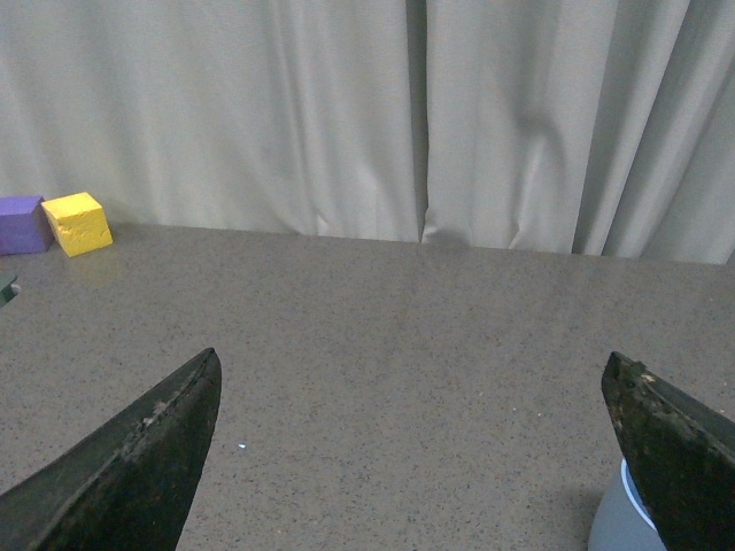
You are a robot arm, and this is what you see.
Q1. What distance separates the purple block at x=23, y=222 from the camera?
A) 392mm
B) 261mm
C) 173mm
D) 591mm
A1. D) 591mm

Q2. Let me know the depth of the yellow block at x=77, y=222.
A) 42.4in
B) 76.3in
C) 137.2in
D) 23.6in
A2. D) 23.6in

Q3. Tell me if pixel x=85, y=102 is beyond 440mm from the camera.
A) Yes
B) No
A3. A) Yes

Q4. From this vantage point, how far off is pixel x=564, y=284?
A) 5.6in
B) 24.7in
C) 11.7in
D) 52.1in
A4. B) 24.7in

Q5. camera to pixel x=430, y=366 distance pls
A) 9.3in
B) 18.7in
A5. B) 18.7in

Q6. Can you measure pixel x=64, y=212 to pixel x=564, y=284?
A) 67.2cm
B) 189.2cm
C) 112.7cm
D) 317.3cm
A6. A) 67.2cm

